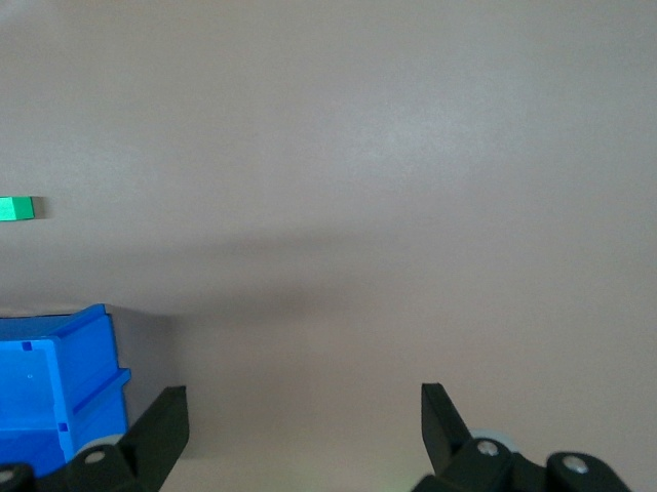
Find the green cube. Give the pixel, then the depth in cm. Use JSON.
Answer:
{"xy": [16, 208], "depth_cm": 59.8}

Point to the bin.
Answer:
(51, 380)

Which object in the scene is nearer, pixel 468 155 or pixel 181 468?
pixel 468 155

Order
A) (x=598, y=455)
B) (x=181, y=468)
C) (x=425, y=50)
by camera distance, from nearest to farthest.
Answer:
(x=425, y=50), (x=598, y=455), (x=181, y=468)

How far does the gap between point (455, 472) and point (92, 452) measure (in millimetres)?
94

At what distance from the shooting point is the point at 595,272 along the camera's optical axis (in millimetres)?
590

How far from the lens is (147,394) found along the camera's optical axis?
2.231ft

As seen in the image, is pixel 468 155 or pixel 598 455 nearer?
pixel 468 155

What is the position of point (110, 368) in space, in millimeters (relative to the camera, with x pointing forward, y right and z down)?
(647, -363, 199)

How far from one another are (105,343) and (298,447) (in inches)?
14.32

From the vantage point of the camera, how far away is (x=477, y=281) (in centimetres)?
60.6

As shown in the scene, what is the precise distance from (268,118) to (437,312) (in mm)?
391

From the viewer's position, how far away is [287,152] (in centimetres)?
59.1

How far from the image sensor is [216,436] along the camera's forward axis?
26.96 inches

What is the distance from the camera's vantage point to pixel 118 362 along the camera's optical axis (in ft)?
2.206

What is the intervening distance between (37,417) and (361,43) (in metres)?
0.821

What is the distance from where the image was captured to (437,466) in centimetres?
12.8

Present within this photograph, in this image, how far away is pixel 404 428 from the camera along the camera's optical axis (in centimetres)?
65.7

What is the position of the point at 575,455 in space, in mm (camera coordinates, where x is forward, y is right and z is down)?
(98, 61, 52)
